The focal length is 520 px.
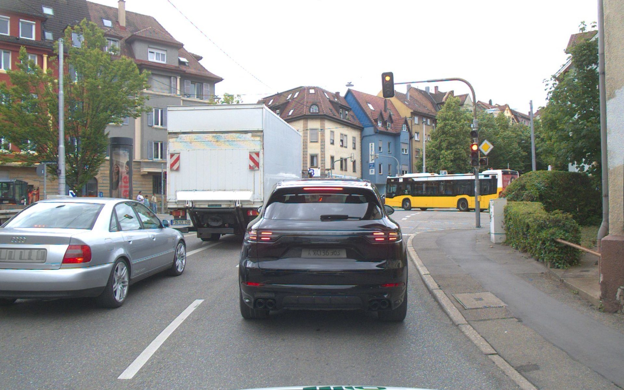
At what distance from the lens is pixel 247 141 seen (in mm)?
13156

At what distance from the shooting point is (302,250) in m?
5.53

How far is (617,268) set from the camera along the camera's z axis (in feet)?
20.4

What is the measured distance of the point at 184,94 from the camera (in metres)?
56.1

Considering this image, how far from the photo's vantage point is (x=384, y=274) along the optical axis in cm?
563

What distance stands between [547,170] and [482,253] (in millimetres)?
6297

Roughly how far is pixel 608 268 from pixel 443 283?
2.45m

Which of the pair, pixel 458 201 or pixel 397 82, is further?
pixel 458 201

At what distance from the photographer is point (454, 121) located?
64302mm

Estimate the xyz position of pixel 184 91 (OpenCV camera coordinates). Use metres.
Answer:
(-14.21, -10.24, 56.16)

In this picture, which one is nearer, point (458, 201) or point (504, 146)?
point (458, 201)

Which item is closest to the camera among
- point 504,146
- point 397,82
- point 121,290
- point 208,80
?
point 121,290

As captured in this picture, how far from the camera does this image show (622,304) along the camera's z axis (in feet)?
20.3

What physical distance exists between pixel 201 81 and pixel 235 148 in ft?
153

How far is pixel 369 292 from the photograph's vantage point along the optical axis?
5.51 meters

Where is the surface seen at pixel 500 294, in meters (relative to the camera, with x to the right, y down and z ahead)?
(2.52, 1.34, 7.22)

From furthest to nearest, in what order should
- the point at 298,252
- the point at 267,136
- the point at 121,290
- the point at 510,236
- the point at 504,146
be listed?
1. the point at 504,146
2. the point at 267,136
3. the point at 510,236
4. the point at 121,290
5. the point at 298,252

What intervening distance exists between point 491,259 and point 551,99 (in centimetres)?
827

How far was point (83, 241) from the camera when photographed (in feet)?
20.2

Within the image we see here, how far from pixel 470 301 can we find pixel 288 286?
267 cm

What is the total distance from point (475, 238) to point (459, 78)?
826 centimetres

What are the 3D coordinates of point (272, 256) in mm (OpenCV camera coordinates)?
(-477, 669, 5672)

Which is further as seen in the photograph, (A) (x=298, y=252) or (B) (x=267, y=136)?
(B) (x=267, y=136)
